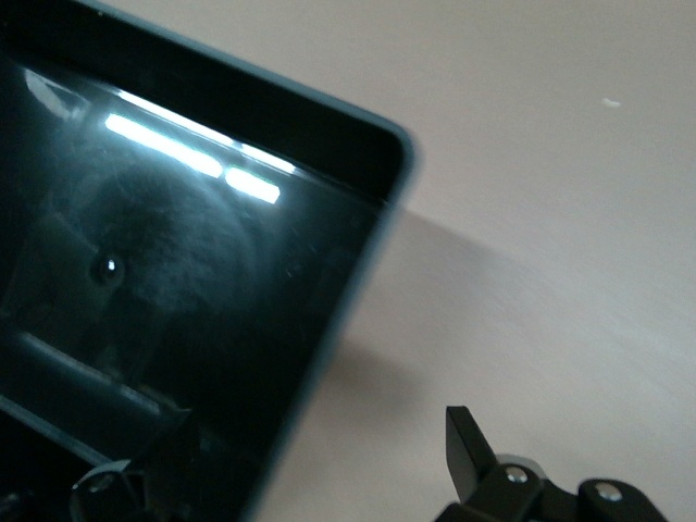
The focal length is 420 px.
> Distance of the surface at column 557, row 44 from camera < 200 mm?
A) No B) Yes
A) No
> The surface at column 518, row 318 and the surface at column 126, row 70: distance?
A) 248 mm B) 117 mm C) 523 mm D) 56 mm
A) 248 mm
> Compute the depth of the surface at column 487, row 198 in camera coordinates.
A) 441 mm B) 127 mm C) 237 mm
C) 237 mm
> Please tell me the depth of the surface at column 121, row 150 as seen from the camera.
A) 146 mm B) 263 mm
B) 263 mm
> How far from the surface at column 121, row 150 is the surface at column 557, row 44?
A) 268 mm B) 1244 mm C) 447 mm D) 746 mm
A) 268 mm
